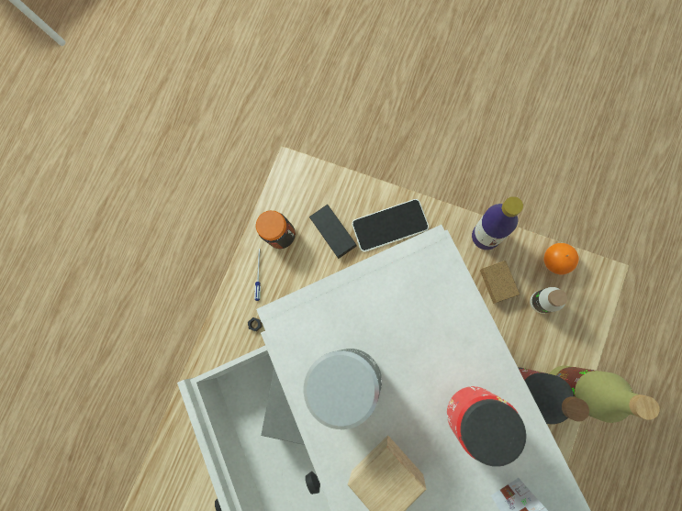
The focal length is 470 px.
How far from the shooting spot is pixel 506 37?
174.8cm

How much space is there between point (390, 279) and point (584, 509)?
327mm

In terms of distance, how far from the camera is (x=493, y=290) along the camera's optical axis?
36.55 inches

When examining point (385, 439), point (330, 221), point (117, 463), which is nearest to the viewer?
point (385, 439)

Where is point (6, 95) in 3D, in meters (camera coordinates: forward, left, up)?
(1.947, 1.375, 0.658)

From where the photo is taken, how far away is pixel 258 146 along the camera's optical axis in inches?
70.21

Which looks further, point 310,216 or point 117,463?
point 117,463

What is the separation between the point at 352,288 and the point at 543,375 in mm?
380

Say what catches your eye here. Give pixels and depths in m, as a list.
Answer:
- phone (390, 225): 1.000 m
- can (342, 388): 0.454 m
- box (332, 231): 0.996 m

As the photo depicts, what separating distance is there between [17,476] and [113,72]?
154.6cm

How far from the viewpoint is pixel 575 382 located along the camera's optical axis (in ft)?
2.568

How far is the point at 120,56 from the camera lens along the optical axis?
6.299 ft

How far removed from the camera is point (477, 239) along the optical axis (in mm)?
942

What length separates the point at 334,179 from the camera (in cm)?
104.1

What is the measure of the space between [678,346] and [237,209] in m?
1.560

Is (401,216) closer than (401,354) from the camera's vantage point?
No

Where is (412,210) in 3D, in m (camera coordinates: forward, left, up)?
(1.000, -0.153, 0.096)

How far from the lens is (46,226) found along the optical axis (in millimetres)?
1824
